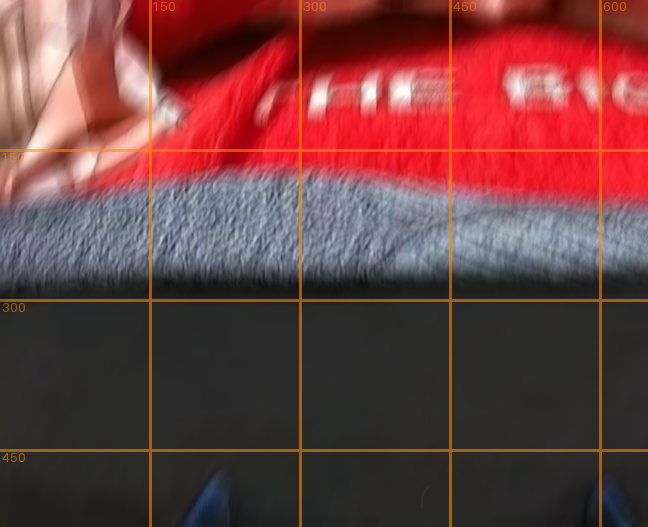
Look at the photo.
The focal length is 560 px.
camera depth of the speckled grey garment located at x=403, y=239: 153 mm
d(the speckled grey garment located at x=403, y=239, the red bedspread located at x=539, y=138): 93 mm
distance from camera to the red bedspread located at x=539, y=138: 206 mm
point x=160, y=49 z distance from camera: 247 mm
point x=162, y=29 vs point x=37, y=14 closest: Point x=37, y=14
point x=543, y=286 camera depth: 148 mm
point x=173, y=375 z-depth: 140 mm
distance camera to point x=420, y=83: 238 mm
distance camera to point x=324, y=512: 115 mm
